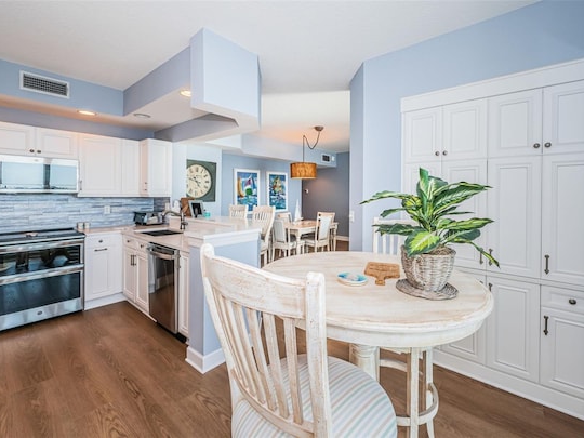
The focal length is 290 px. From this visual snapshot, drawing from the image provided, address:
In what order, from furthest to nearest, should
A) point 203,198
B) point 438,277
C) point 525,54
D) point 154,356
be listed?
point 203,198 → point 154,356 → point 525,54 → point 438,277

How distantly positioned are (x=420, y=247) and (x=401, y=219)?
148 cm

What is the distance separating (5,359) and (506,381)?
12.1 feet

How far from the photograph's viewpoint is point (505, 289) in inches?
74.4

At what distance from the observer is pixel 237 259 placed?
236cm

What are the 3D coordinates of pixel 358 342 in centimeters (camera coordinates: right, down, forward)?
(21, 38, 89)

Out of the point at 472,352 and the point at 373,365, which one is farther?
the point at 472,352

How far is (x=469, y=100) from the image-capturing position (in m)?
2.01

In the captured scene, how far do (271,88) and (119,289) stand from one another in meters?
2.99

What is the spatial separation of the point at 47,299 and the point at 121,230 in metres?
0.94

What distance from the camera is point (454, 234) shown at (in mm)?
1055

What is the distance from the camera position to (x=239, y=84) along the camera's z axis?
2.41m

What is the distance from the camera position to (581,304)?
163cm

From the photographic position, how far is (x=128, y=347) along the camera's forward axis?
2.46 m

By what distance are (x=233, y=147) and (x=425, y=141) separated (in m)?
3.80

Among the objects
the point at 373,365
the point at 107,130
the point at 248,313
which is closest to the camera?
the point at 248,313

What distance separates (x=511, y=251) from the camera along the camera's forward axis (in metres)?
1.87

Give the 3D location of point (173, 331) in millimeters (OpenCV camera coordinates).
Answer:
(-1053, 1005, 2592)

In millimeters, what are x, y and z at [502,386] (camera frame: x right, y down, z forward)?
(1419, 1129, 1882)

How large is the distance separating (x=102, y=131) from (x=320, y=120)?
311cm

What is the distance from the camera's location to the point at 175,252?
2484 mm

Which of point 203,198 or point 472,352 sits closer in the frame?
point 472,352

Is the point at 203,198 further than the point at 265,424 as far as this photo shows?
Yes
